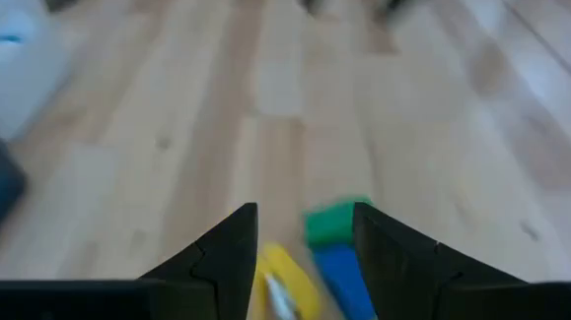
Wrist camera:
- What is the distance between the camera and the spot at (251, 161)? Tell me briefly.
- Close to 0.214 m.
- For this image, determine the depth of the spot at (11, 247). Tell me briefly.
- Roughly 0.180 m.
- How far is the spot at (11, 247) to the spot at (98, 251)? Tell me briefly.
- Roughly 0.054 m in a straight line.
- If I'm looking through this camera, how far away is the spot at (19, 300)? Answer in a sentence.
- Its depth is about 0.034 m.
- quick check: the spot at (154, 13) or the spot at (186, 144) closer to cam? Answer in a sentence.
- It looks like the spot at (186, 144) is nearer.
- distance from camera to the spot at (435, 86)? Answer in a sentence.
- The camera is 0.258 m from the spot at (435, 86).
- depth from camera for the spot at (98, 251)
Answer in a sentence.
- Its depth is about 0.176 m.
